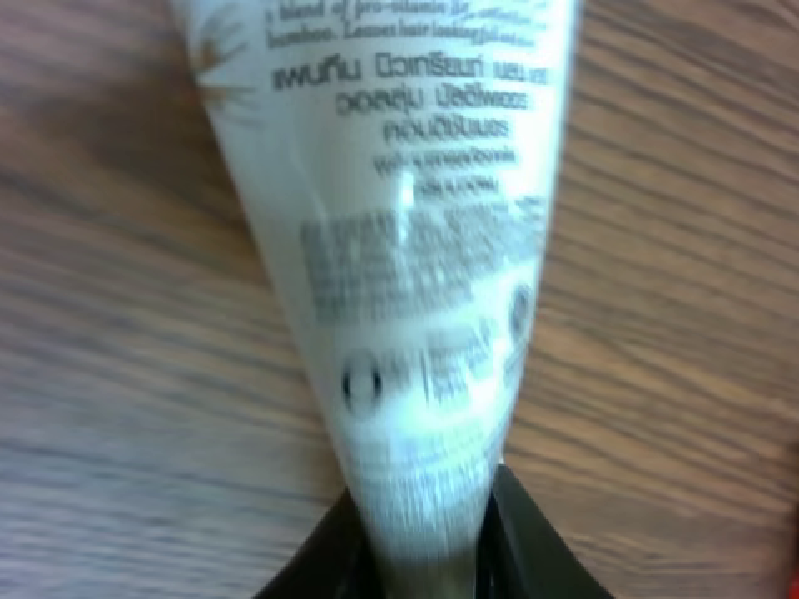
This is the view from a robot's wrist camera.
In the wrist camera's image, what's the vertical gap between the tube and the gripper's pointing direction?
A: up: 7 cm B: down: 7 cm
A
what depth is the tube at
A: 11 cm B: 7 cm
B
